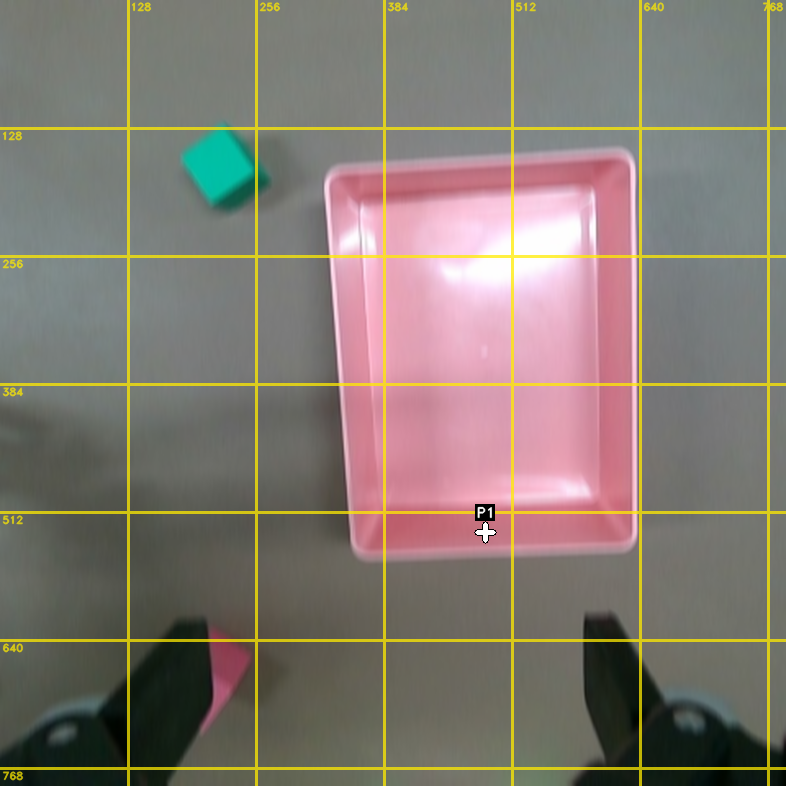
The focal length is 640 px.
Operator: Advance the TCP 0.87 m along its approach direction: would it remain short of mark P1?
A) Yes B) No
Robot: B) No
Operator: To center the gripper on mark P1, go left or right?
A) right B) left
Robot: A) right
